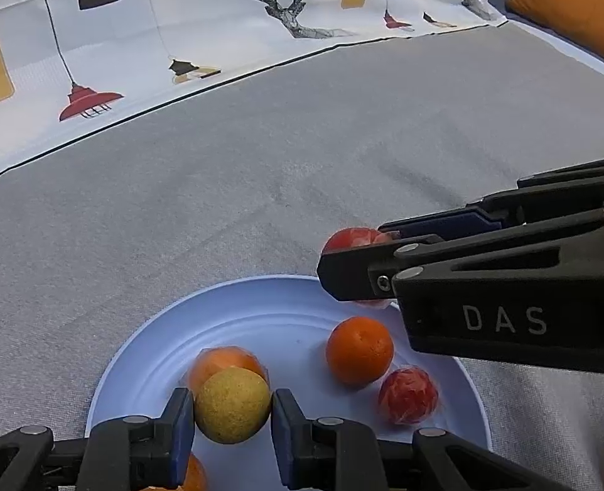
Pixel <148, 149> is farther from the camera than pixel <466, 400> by 0.19 m.
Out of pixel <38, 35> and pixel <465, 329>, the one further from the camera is pixel <38, 35>.
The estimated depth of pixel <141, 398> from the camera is 0.23 m.
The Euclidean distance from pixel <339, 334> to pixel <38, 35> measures 0.49 m.
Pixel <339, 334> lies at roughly 0.25 m from the camera.
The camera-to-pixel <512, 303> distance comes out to 0.09 m.
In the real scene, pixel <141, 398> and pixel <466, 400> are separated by 0.18 m, point to point.
